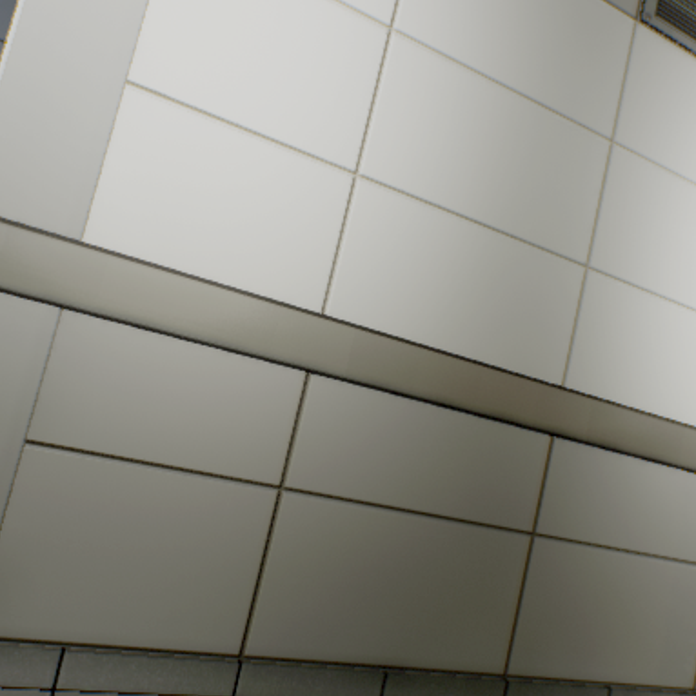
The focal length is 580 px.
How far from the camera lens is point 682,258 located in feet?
8.34

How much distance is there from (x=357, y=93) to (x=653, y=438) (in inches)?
67.1

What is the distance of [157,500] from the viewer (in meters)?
1.58

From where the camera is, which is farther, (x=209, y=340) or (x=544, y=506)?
(x=544, y=506)

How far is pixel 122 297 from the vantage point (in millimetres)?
1471

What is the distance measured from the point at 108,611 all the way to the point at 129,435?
479 mm

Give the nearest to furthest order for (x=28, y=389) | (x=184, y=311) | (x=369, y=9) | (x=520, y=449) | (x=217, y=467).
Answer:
(x=28, y=389) → (x=184, y=311) → (x=217, y=467) → (x=369, y=9) → (x=520, y=449)

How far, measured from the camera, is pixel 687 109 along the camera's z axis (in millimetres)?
2541

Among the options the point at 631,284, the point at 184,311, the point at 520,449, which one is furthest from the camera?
the point at 631,284

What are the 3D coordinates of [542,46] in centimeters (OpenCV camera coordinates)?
(69, -109, 218)

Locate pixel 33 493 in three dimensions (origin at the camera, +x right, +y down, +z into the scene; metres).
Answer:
(-0.82, 0.38, 1.43)

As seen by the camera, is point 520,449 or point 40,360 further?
point 520,449

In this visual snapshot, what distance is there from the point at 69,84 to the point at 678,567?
111 inches

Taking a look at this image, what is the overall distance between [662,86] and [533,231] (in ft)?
2.95

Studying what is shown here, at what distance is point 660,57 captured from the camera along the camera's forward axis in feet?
8.08

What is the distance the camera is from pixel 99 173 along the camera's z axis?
145cm

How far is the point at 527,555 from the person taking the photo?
7.22 ft

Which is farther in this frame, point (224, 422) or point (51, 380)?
point (224, 422)

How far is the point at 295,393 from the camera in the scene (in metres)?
1.77

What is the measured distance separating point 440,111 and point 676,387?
4.89 ft

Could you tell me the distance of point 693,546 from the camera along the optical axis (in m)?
2.61

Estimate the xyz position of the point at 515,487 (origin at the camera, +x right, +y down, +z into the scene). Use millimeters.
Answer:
(574, 492, 2167)

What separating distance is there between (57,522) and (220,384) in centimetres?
57
